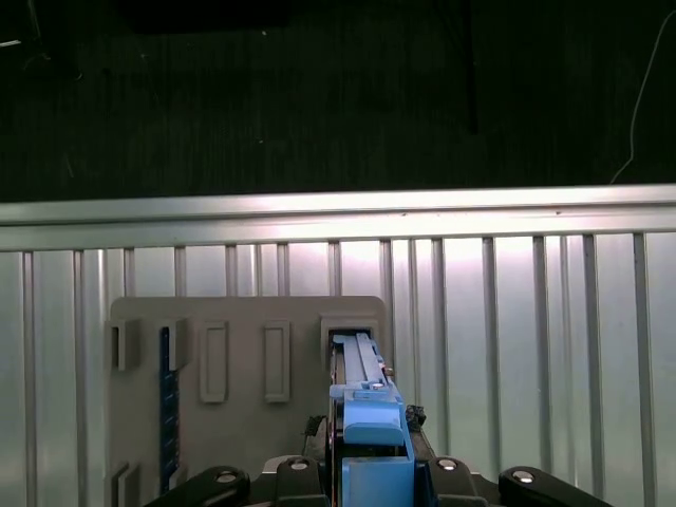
[request] How far does the point at (x=166, y=278) lie from the point of view of this shot in centimetres? Leave out the unit.
[reply] 32.0
[request] is the holder plate at (x=244, y=318) nearer to camera compared to the disk at (x=364, y=424)
[reply] no
[request] I need to know: is the point at (x=387, y=336) nearer the camera than the point at (x=374, y=86) is?
[reply] yes
[request] What distance separates the point at (x=199, y=121) from the camera in centimetres? Leave out the unit.
[reply] 115.6
[request] what depth is the point at (x=643, y=70) at
Answer in centimetres. Leave out the unit.
[reply] 118.9
[request] Estimate the true distance between the disk at (x=364, y=424) and the holder plate at (x=244, y=318). Answer in centimetres. Leave out the unit.
[reply] 20.1
[request] the depth at the point at (x=211, y=143) in centimetres? Leave out the unit.
[reply] 115.5
